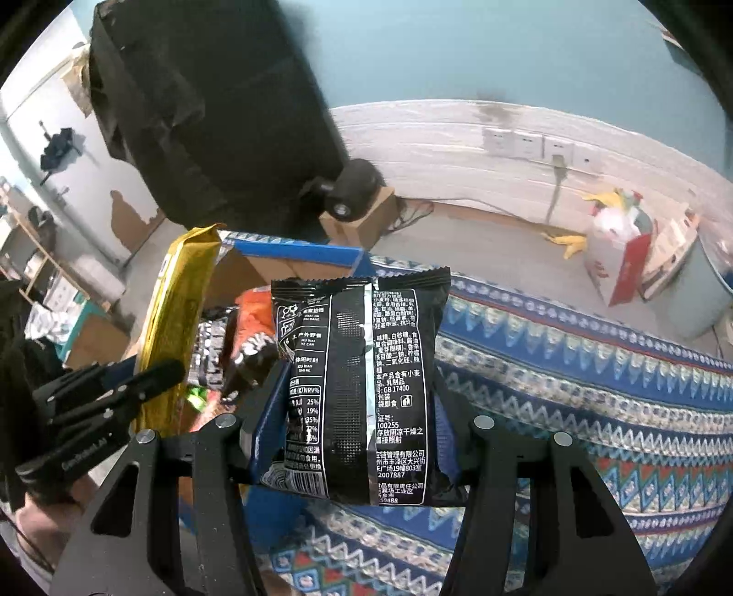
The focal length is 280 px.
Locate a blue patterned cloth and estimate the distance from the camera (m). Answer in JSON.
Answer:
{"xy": [572, 366], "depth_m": 0.230}

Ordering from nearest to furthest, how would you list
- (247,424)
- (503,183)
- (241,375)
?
1. (247,424)
2. (241,375)
3. (503,183)

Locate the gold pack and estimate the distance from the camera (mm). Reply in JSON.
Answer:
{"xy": [179, 330], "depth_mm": 159}

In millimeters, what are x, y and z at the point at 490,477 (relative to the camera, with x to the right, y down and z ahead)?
(33, 44, 52)

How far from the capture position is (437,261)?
2.757 ft

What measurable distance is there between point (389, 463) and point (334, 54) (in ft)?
3.08

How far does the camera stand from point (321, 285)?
0.13 metres

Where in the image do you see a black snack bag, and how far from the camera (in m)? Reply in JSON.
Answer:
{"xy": [361, 380], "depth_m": 0.099}

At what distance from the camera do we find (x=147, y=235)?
1.97 m

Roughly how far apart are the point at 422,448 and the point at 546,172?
82.5 centimetres

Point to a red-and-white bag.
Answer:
[618,256]

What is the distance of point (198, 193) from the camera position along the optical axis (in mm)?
645

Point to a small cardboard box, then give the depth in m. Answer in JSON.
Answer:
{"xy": [361, 220], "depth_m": 0.887}

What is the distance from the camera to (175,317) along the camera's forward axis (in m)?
0.15

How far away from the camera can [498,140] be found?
613mm

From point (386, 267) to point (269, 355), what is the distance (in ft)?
0.65

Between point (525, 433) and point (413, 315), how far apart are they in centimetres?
22.4

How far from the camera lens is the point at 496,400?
24.7cm

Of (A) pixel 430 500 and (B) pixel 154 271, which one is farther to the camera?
(B) pixel 154 271

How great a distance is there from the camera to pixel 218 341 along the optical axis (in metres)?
0.29

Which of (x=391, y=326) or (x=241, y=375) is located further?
(x=241, y=375)

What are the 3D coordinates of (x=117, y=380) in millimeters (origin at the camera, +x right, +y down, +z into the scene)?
(-168, 60, 142)
